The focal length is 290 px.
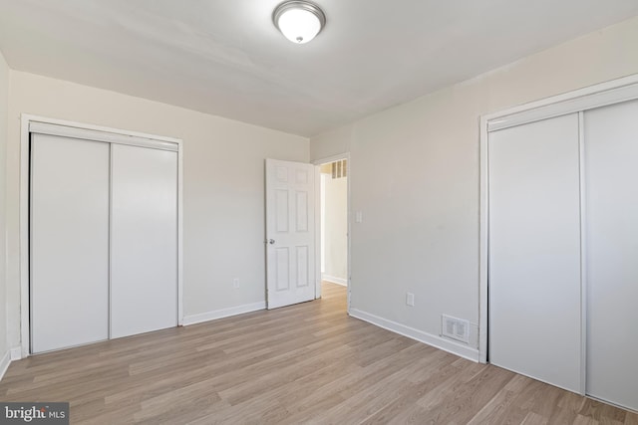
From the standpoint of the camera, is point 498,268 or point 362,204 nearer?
point 498,268

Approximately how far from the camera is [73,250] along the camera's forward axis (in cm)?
272

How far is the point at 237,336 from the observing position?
2.99 metres

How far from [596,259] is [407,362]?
1548mm

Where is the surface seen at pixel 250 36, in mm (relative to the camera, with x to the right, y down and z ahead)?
(-456, -1179, 1962)

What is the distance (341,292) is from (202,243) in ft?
7.95

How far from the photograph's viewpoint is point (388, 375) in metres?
2.26

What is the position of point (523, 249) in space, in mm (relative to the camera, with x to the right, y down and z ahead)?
(1585, 285, 2271)

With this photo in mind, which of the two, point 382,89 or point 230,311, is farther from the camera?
point 230,311

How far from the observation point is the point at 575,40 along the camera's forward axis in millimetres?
1998

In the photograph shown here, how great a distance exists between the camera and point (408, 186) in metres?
3.05

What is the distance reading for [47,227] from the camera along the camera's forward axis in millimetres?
2602

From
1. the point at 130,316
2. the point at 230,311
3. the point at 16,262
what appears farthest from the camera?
the point at 230,311

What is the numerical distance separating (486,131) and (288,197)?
251cm

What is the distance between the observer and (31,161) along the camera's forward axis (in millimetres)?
2551

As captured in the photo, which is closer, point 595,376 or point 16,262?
point 595,376

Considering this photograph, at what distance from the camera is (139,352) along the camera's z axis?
2.63 meters

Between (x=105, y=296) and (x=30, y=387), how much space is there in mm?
918

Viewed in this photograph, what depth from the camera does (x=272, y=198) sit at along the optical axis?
13.0 ft

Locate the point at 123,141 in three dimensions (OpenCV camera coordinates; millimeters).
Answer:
(-1965, -710, 2945)

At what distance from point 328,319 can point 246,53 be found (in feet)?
9.42

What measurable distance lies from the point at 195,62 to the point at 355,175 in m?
2.09

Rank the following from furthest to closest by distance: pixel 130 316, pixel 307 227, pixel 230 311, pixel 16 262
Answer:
pixel 307 227 > pixel 230 311 > pixel 130 316 > pixel 16 262
